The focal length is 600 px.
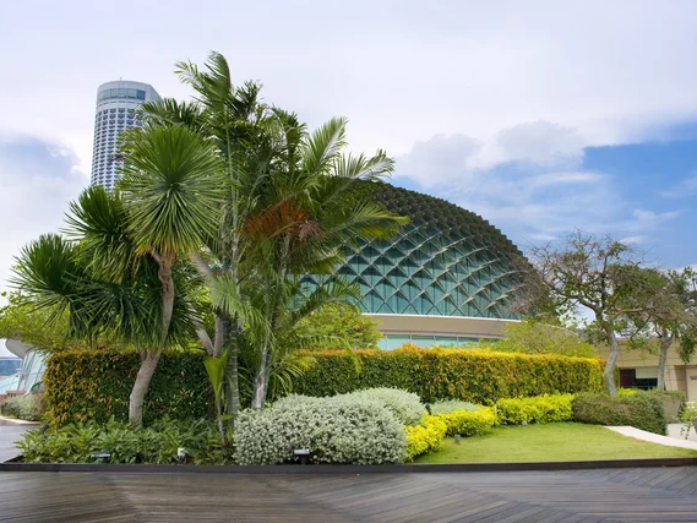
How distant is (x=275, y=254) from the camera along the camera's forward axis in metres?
12.0

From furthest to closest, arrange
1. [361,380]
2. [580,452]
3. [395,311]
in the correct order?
[395,311] → [361,380] → [580,452]

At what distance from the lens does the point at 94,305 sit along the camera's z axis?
10.7 metres

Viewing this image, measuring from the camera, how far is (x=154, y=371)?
494 inches

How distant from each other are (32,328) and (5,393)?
2531 centimetres

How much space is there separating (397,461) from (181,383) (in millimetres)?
5042

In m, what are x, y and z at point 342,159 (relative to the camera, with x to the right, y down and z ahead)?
(-0.12, -2.05, 12.06)

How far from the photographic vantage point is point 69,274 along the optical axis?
10.9 metres

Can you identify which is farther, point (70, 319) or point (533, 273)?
point (533, 273)

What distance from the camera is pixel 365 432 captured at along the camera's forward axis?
10135mm

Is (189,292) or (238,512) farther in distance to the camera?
(189,292)

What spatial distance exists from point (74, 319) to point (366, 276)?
1286 inches

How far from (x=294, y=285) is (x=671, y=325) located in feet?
72.2

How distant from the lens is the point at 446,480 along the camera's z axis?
9.13 meters

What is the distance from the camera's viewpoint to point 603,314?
2266cm

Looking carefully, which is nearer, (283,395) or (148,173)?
(148,173)

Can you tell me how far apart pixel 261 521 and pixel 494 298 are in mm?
41808

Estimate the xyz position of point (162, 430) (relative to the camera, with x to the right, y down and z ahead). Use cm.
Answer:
(-360, 326, 1151)

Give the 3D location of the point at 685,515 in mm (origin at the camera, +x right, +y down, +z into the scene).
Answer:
(3687, 2775, 6562)

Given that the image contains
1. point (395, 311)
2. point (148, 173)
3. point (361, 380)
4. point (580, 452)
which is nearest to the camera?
point (148, 173)

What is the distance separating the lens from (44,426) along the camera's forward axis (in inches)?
457

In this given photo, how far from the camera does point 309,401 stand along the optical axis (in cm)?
1121

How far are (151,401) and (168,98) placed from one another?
6.33 m
